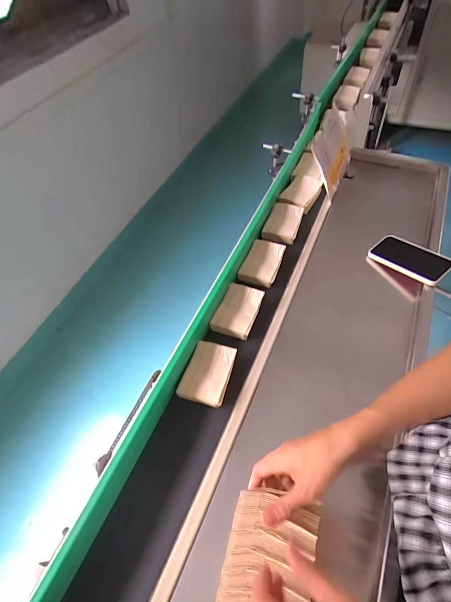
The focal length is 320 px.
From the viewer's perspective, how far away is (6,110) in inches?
54.30

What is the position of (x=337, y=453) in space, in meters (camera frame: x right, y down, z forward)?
(0.126, 0.173, 0.331)

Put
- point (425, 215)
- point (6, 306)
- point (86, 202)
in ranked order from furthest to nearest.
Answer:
1. point (86, 202)
2. point (6, 306)
3. point (425, 215)

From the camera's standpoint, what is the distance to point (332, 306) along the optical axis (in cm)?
103.7

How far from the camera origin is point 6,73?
1.298 m

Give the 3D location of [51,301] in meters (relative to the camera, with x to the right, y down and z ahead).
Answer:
(-0.927, 0.023, 1.769)

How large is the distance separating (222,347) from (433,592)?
0.402m

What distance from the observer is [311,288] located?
1.008m

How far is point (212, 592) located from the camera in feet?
1.803

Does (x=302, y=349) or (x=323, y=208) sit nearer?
(x=323, y=208)

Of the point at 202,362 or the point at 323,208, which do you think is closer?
the point at 202,362

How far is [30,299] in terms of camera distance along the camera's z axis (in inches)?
65.07

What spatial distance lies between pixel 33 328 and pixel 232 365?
152.0 centimetres

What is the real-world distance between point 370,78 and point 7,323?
1.935 metres

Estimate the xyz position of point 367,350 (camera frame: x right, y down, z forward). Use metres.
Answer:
(0.507, 0.182, 1.085)

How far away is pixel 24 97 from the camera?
1.427m

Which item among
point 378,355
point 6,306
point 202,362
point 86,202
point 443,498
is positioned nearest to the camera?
point 443,498

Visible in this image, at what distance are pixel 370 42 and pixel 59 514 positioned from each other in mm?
2760

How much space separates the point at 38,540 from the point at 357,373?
4.918 feet

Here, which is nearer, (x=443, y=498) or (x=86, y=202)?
(x=443, y=498)

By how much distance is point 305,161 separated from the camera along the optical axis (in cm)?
91.5

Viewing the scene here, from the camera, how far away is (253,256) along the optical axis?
2.193ft

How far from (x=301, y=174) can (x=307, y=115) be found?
1.546 ft
